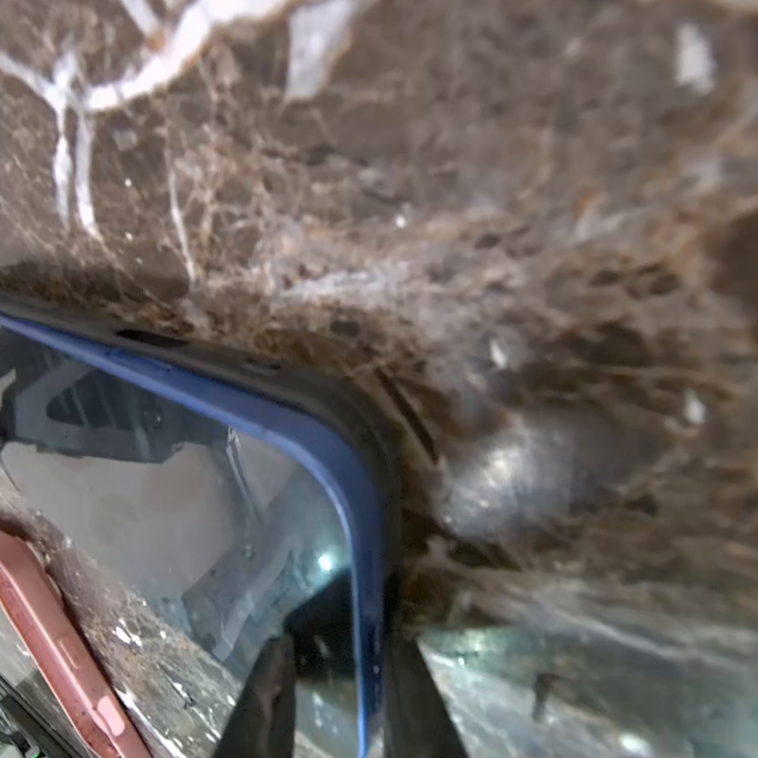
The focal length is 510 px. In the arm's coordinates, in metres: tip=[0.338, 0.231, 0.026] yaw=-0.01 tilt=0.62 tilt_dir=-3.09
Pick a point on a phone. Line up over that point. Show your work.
Phone: pixel (206, 464)
Where the gripper would land: (334, 661)
Offset right in the picture ≈ -0.026 m
Offset up in the picture ≈ 0.033 m
Picture right, in the arm's axes = (cos(yaw), sin(yaw)) = (cos(-0.01), sin(-0.01)) = (1.000, -0.010)
Picture up, in the arm's axes = (-sin(yaw), cos(yaw)) = (0.010, 1.000)
Move = offset right × picture right + offset up × picture up = -0.026 × (1.000, -0.010) + 0.033 × (0.010, 1.000) = (-0.026, 0.033) m
New position = tip + move = (0.338, 0.231) + (-0.026, 0.033) = (0.312, 0.264) m
Distance to move = √((-0.026)² + 0.033²) = 0.042 m
Lined up already (within 0.02 m)? 0.042 ≥ 0.02, so no
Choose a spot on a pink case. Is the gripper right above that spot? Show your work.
Pink case: pixel (10, 565)
Where the gripper would land: (334, 661)
Offset right in the picture ≈ -0.172 m
Offset up in the picture ≈ -0.087 m (as if seen from straight overhead; perspective puts the point's pixel above the landing spot)
Picture right, in the arm's axes = (cos(yaw), sin(yaw)) = (cos(-0.01), sin(-0.01)) = (1.000, -0.010)
Picture up, in the arm's axes = (-sin(yaw), cos(yaw)) = (0.010, 1.000)
Move = offset right × picture right + offset up × picture up = -0.172 × (1.000, -0.010) + (-0.087) × (0.010, 1.000) = (-0.173, -0.085) m
New position = tip + move = (0.338, 0.231) + (-0.173, -0.085) = (0.165, 0.146) m
Distance to move = √((-0.173)² + (-0.085)²) = 0.193 m
Lined up (within 0.02 m)? 0.193 ≥ 0.02, so no
